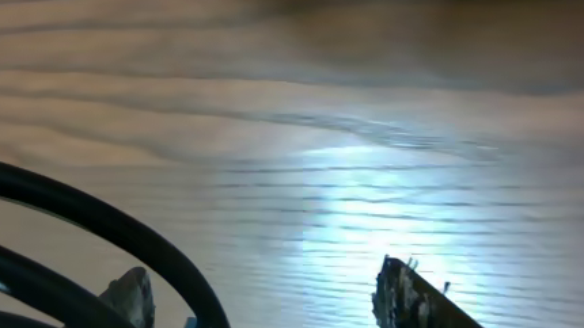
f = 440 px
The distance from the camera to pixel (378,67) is 139 millimeters.
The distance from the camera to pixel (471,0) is 124 millimeters.
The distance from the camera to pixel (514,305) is 156 millimeters.
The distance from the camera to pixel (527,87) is 129 millimeters.
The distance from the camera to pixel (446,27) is 129 millimeters.
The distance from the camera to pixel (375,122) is 146 millimeters.
